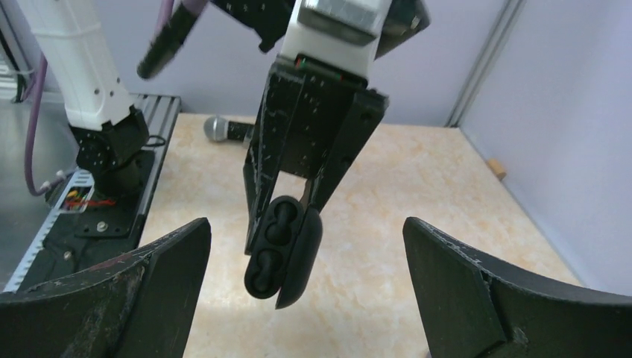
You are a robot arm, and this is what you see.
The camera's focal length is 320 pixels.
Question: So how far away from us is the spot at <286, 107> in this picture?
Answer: 19.4 centimeters.

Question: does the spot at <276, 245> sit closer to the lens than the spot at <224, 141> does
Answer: Yes.

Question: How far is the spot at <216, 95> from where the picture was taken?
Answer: 77.0 centimeters.

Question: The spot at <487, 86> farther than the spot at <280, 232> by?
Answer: 60.6 centimeters.

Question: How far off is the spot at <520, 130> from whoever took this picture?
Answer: 70.5 centimeters.

